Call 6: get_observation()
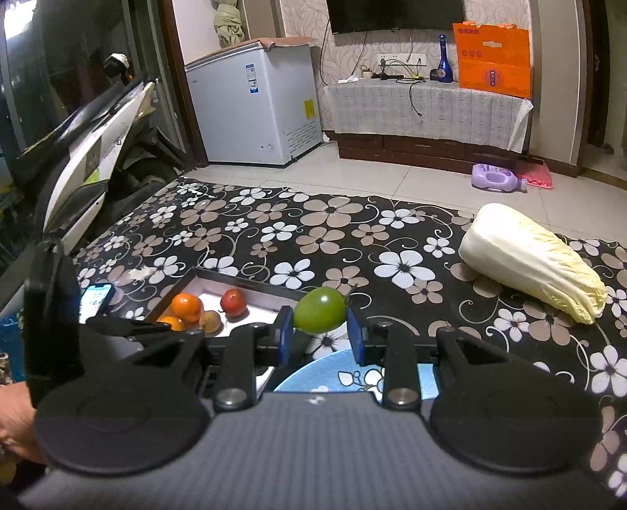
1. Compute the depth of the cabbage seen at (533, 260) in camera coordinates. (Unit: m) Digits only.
0.246
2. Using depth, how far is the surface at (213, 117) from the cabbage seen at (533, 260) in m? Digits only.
2.196
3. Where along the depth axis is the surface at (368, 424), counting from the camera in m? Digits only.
0.046
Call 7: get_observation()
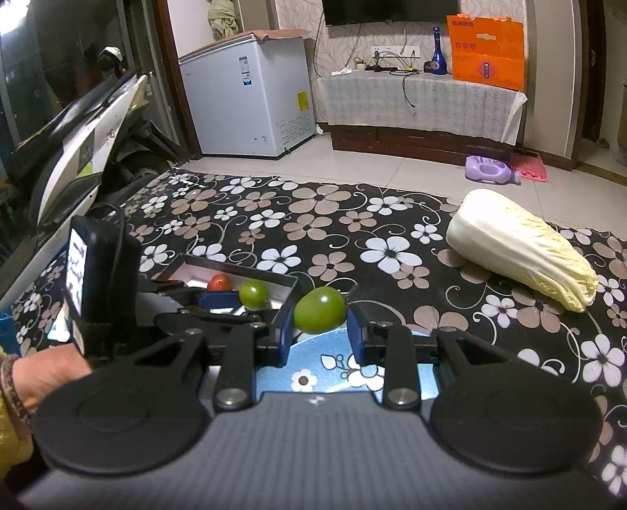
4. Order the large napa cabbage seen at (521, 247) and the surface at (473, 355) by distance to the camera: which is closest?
surface at (473, 355)
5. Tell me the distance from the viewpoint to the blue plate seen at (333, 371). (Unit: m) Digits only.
0.233
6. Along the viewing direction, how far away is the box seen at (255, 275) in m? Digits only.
0.309
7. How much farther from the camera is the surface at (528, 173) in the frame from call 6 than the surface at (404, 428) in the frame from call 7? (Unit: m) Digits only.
1.330
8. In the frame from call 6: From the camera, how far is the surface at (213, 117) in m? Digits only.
1.952
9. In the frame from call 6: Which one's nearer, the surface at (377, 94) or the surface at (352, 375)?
surface at (352, 375)
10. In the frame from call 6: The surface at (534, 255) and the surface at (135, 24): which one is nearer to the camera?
surface at (534, 255)
